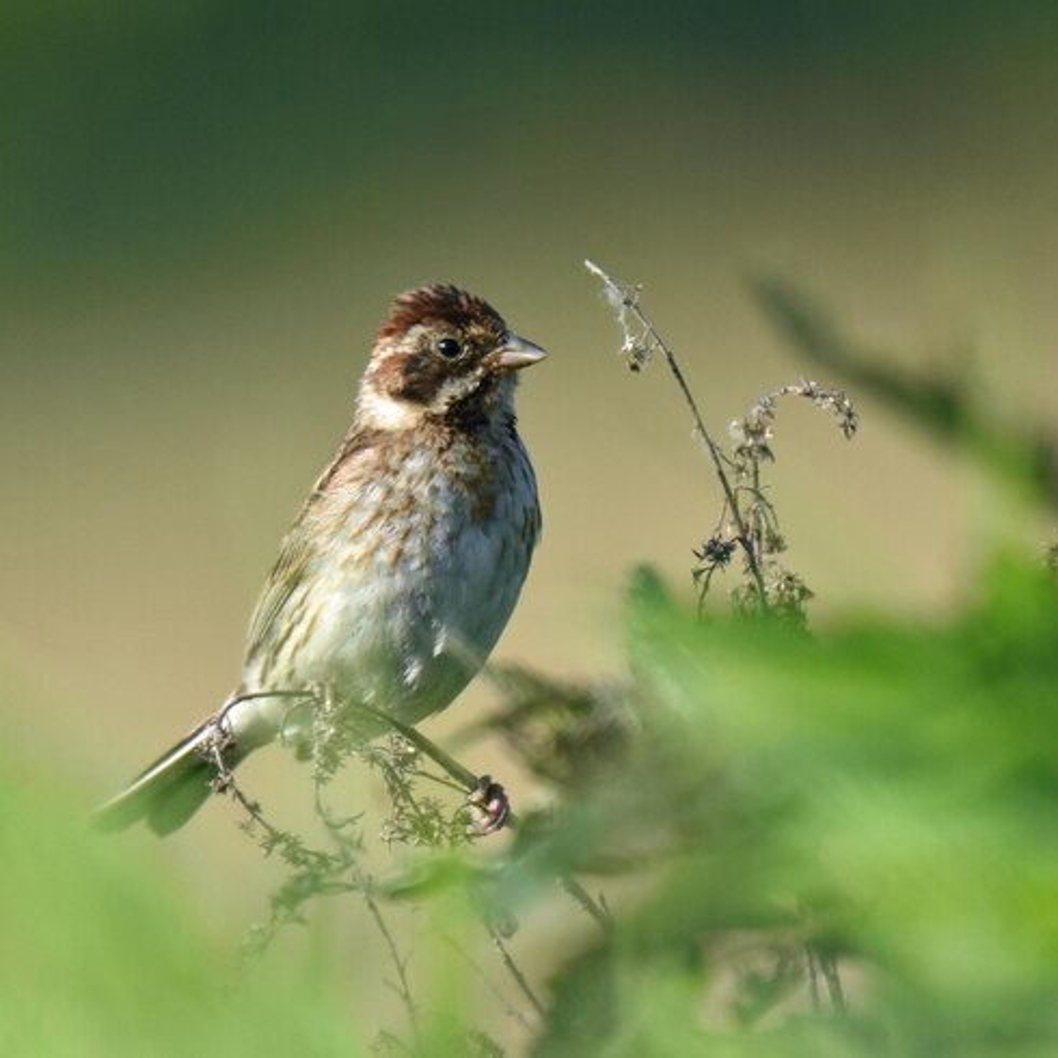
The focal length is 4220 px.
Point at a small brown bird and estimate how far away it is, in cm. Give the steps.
Pixel: (383, 553)
Endpoints: (171, 830), (517, 337)
Apparent size = √((517 - 171)² + (830 - 337)²) = 602 px
Physical size ≈ 11.3 cm
Distance from the camera = focal length · physical size / apparent size = 4220 · 11.3 / 602 = 79.2 cm
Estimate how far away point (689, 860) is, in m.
0.37
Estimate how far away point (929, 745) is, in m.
0.37
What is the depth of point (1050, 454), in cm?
37.5
